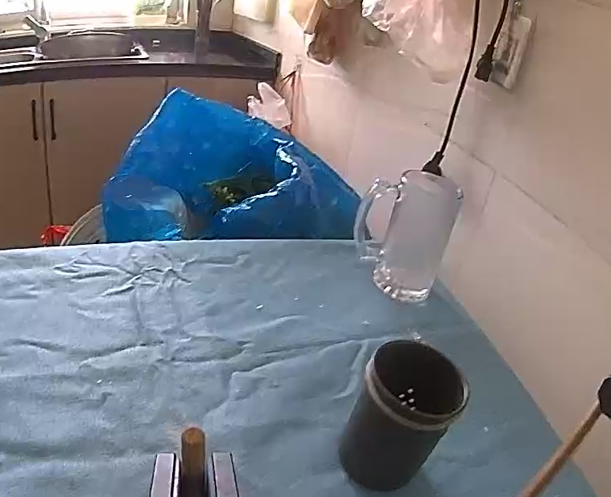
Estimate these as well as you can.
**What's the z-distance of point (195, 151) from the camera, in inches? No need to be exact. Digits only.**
34

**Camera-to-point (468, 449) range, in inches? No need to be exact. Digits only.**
17

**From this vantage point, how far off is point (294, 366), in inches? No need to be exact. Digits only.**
19

